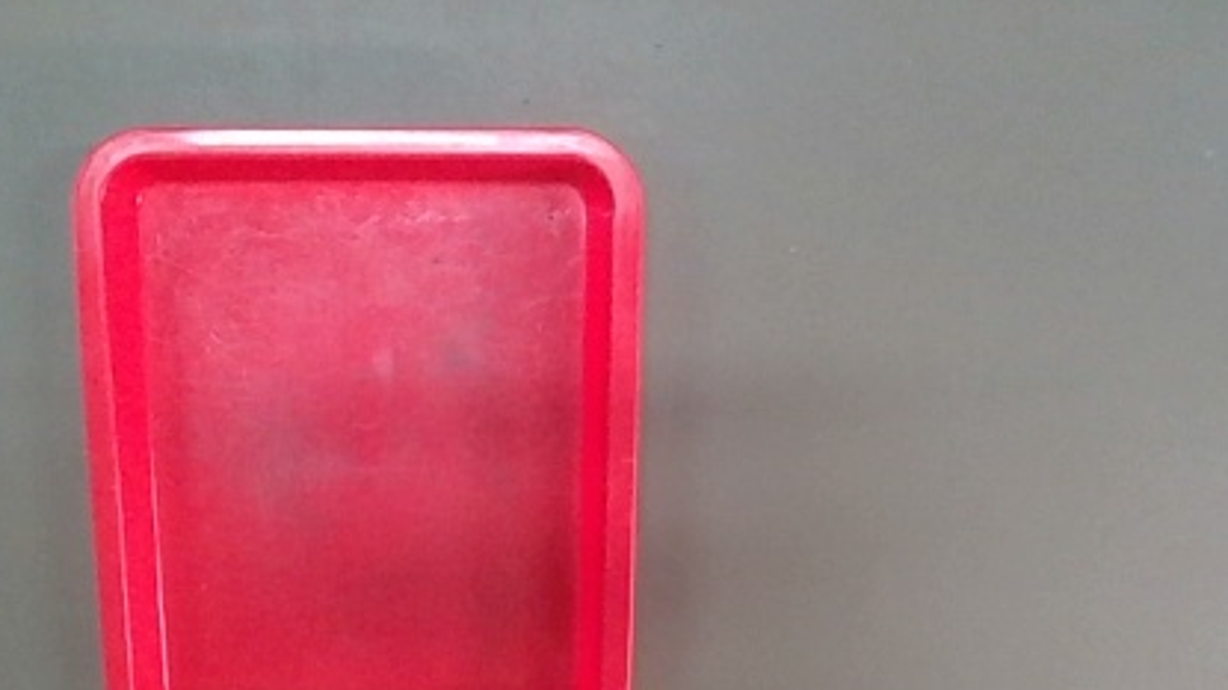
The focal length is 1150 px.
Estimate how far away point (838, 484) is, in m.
0.592
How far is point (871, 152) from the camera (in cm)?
55.8
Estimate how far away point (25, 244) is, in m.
0.557
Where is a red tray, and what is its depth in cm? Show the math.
Pixel: (131, 472)
Edges: (90, 463), (637, 463)
Apparent size = 637 - 90 = 547 px
Actual size ≈ 26.4 cm
Depth = focal length · actual size / apparent size = 1150 · 26.4 / 547 = 55.5 cm
